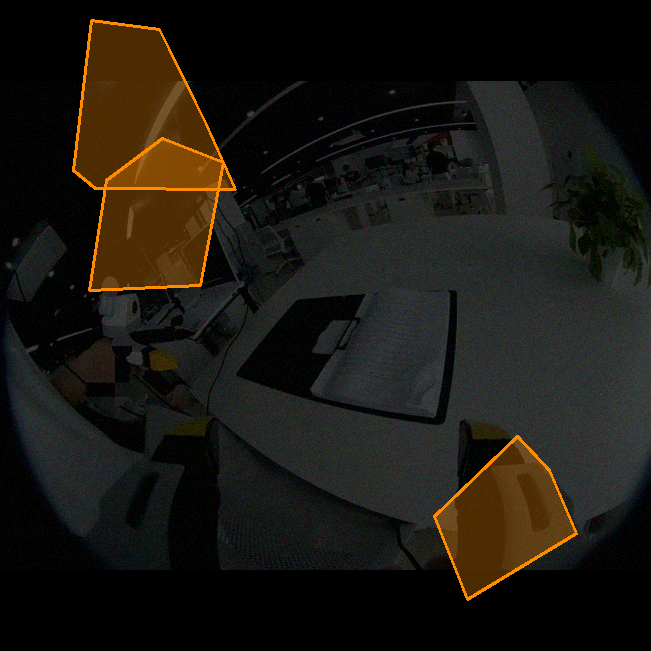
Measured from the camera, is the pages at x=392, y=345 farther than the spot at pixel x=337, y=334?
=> no
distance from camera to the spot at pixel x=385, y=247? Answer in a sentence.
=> Its depth is about 31.9 inches.
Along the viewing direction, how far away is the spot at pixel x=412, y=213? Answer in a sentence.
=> The spot at pixel x=412, y=213 sits about 81.9 inches away.
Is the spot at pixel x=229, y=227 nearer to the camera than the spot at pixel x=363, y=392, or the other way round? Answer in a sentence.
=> The spot at pixel x=363, y=392 sits closer.
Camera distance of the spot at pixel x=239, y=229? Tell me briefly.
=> Maybe 132.8 inches.
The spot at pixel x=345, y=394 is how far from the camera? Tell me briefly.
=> Approximately 13.2 inches.
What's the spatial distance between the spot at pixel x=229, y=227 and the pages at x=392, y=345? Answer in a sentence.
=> My estimate is 178.2 inches.
